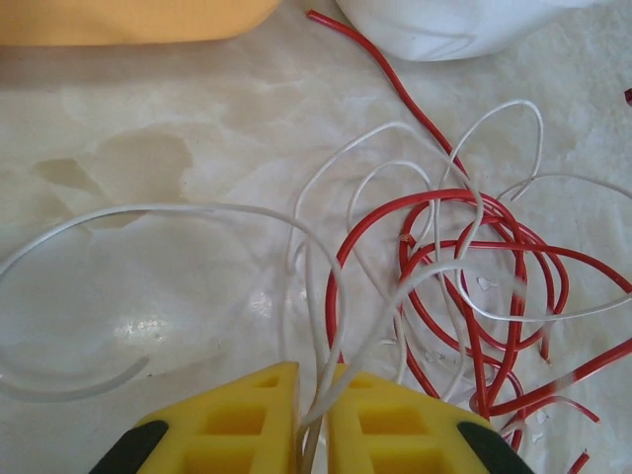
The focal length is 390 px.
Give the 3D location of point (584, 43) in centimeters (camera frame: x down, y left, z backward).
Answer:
(-17.1, -23.9, -33.4)

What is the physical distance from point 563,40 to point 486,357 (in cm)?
28.3

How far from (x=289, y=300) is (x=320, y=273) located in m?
0.016

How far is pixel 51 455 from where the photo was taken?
86 millimetres

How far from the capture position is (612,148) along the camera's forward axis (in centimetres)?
32.0

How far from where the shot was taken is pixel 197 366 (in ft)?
0.351

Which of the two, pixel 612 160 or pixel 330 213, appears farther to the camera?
pixel 612 160

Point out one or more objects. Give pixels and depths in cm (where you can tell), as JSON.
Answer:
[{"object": "white cable", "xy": [197, 208]}, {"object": "bench", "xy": [148, 118], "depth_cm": 11.4}]

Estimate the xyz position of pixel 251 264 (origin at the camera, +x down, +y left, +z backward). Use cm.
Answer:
(0.7, 1.8, -12.2)

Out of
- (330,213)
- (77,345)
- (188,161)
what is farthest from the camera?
(330,213)

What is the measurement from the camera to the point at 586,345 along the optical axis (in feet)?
0.747

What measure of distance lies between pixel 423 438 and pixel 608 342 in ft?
0.835

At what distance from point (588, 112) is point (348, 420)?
0.350 meters

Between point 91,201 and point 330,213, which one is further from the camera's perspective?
point 330,213

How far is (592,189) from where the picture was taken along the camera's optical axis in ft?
0.918

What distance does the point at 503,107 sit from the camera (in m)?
0.232

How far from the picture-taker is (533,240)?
0.196 metres

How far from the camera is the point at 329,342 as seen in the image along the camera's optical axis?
0.409 feet
